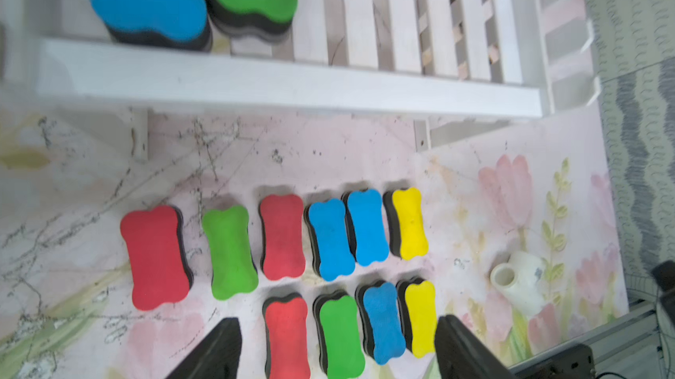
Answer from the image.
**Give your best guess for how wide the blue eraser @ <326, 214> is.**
3.5 centimetres

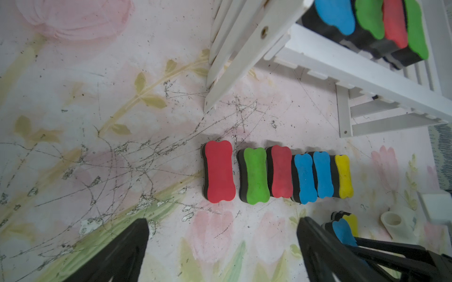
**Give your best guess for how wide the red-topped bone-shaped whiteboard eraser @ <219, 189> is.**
3.6 centimetres

